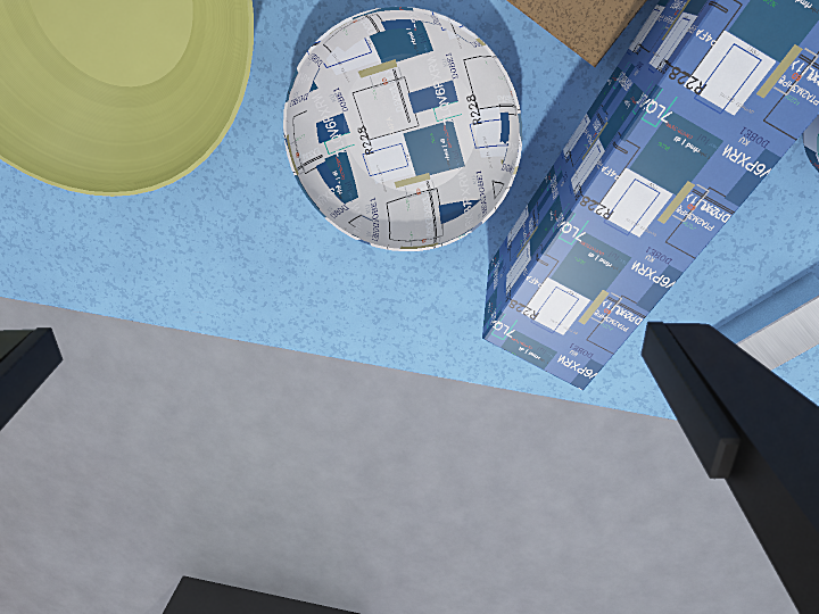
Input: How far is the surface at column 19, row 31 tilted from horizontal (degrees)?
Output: 34 degrees
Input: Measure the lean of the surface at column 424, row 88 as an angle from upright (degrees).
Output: 90 degrees
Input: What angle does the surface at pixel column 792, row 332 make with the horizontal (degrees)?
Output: 0 degrees
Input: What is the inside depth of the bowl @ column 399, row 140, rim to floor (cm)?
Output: 3 centimetres
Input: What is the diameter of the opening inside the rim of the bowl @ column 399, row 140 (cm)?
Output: 12 centimetres
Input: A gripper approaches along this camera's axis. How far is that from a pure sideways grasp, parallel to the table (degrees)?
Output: 60 degrees
